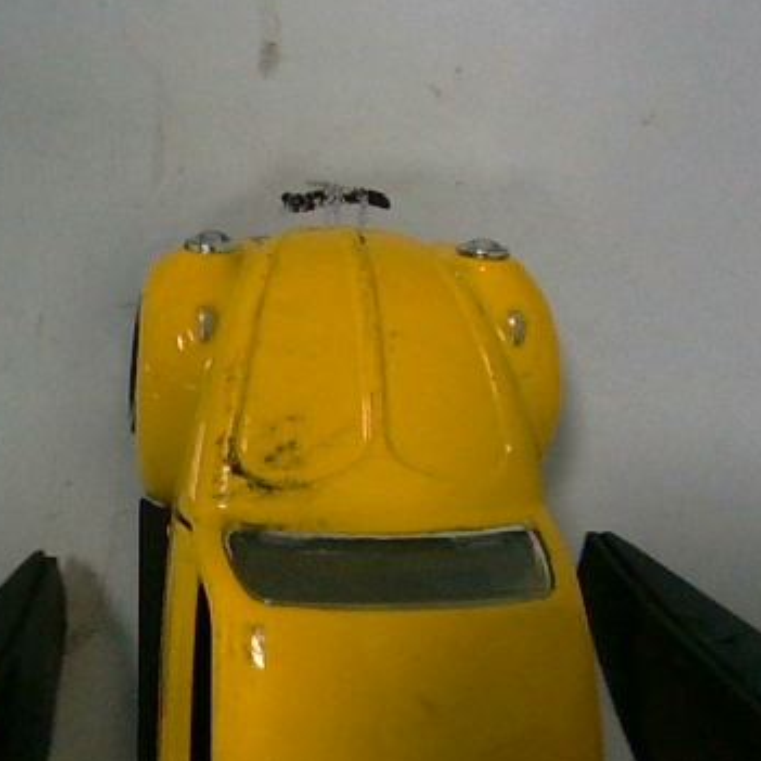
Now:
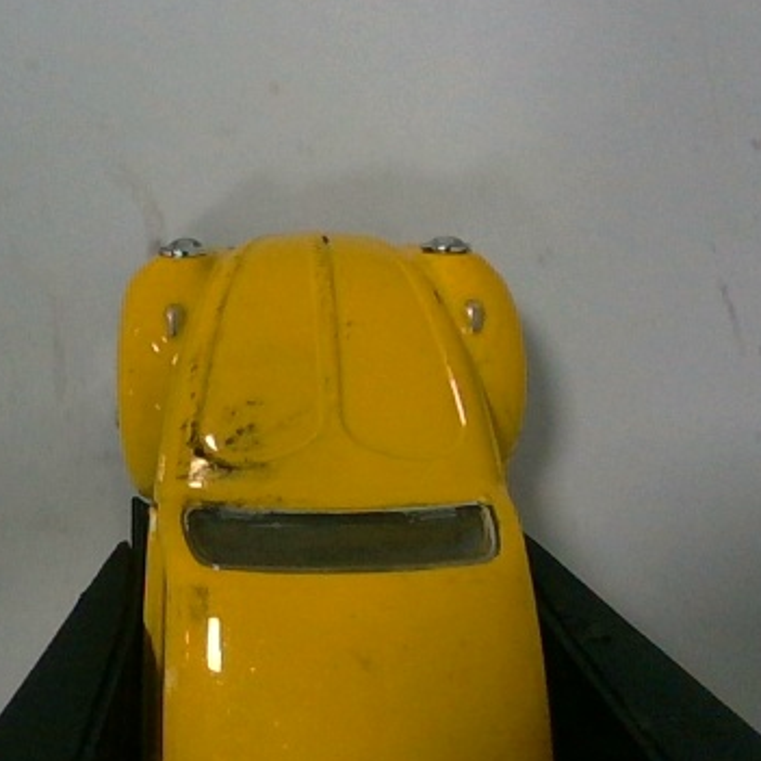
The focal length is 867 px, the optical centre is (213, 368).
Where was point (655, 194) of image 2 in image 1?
[731, 112]
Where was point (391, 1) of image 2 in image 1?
out of view
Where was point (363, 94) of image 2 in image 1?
out of view
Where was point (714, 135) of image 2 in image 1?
out of view
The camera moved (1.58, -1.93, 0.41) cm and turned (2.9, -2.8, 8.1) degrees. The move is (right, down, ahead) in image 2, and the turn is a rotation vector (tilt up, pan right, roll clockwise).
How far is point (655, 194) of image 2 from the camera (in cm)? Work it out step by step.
Same point in image 1: (731, 112)
Lens distortion: small
Corrected for the turn = (731, 112) rotated by (-2.9, 2.8, -8.1) degrees = (742, 78)
Disparity in y = 78 - 194 = -116 px
Pixels from centre = 78 - 368 = -290 px
Depth = (focal length · move down - pixels from centre · move ahead) / disparity = (867 · (-1.93) - (-290) · 0.41) / (-116) = (-1673.31 - (-118.9)) / (-116) = -1554.41 / (-116) = 13.4 cm
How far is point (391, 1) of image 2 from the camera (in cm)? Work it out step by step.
Same point in image 1: out of view, so can't triangulate
Depth ≈ 13.7 cm
